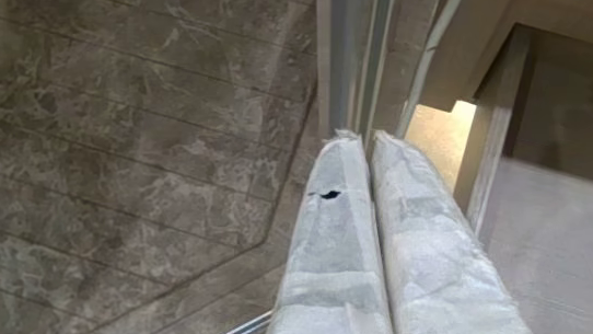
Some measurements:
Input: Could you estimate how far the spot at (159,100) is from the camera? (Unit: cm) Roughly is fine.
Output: 108 cm
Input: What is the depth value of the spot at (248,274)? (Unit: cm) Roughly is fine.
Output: 101 cm
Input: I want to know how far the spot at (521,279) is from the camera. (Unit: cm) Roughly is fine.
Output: 78 cm
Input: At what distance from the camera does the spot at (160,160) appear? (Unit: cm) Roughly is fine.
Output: 105 cm
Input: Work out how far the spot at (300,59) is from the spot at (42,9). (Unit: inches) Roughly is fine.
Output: 16 in
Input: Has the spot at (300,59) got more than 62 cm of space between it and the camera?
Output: Yes
